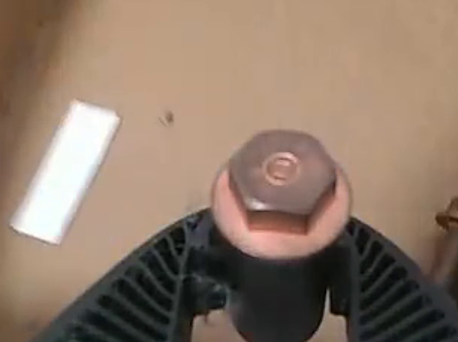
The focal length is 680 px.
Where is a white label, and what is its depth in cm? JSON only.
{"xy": [65, 172], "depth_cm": 24.0}
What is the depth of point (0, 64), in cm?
24.3
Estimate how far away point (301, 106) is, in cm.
24.6
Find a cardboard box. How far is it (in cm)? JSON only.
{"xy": [271, 42], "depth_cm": 25.8}
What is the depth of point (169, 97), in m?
0.251
